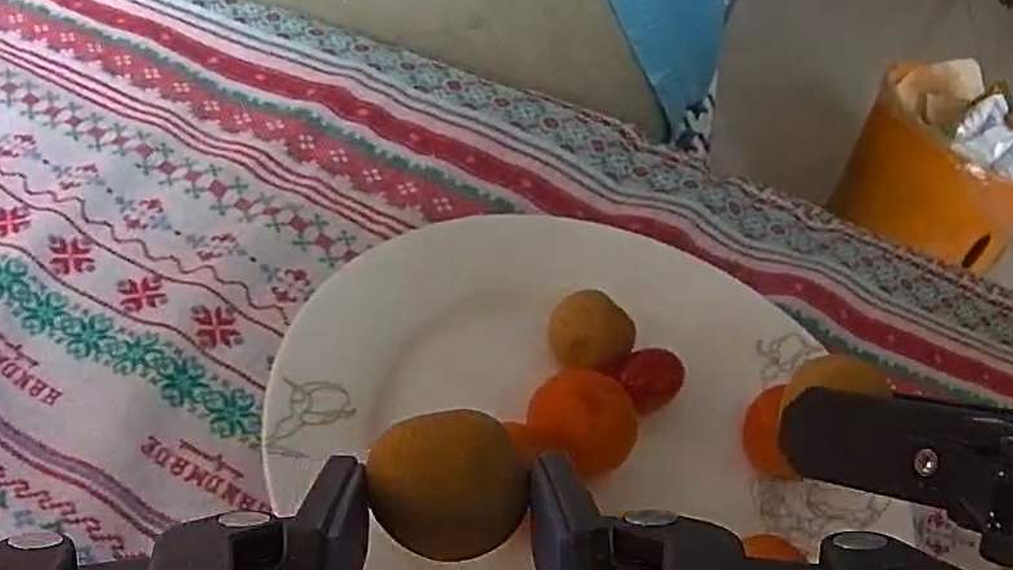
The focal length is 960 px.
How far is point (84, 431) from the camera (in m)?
0.244
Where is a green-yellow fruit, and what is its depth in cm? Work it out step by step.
Pixel: (450, 487)
Opposite edges: (437, 413), (459, 559)
Size in pixels = √((459 − 437)² + (559 − 413)²) = 148 px
Actual size ≈ 2.2 cm
Depth = focal length × actual size ÷ size in pixels = 960 × 2.2 ÷ 148 = 14.3 cm
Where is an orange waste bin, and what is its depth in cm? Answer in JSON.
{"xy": [906, 185], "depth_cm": 75.0}
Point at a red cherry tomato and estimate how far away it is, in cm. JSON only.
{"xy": [649, 371], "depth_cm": 29.2}
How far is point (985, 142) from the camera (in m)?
0.737
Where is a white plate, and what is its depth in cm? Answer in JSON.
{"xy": [436, 319], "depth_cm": 30.3}
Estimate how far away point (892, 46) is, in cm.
159.1
